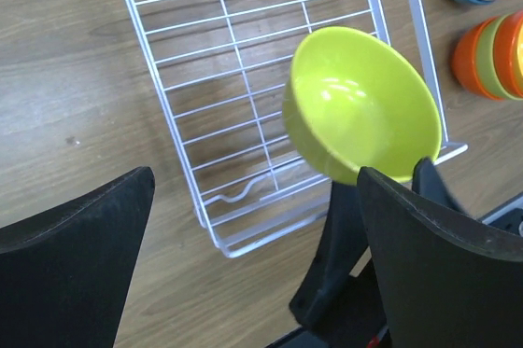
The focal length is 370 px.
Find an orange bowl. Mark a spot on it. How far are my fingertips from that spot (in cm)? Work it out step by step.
Where the fingertips would meet: pixel (253, 174), depth ≈ 14.9 cm
Orange bowl: pixel (465, 53), depth ≈ 47.5 cm
Ahead = object depth − fingertip depth = 47.5 − 14.9 = 32.6 cm
Right of the fingertips ≈ 26.3 cm
Down from the fingertips ≈ -11.7 cm
Straight-line distance = √(ahead² + right² + down²) = √(32.6² + 26.3² + (-11.7)²) = 43.5 cm
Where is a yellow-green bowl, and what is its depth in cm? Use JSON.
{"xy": [359, 107], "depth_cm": 27.7}
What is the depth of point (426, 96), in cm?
25.5
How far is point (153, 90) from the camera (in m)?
0.37
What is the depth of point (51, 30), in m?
0.33
